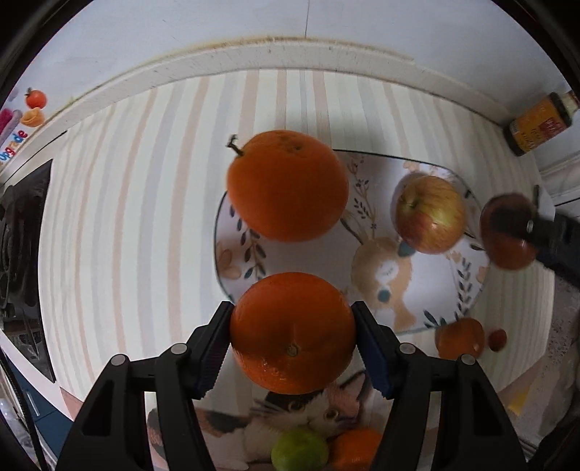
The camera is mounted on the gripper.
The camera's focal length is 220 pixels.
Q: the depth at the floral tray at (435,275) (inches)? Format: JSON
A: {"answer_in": 7.5}
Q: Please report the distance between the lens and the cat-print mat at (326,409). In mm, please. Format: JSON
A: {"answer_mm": 181}
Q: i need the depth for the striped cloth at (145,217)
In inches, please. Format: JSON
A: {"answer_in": 7.7}
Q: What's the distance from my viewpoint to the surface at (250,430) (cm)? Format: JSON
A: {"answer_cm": 17.5}
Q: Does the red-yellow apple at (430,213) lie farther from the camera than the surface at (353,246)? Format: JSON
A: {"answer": false}
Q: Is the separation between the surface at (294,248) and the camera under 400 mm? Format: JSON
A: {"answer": true}
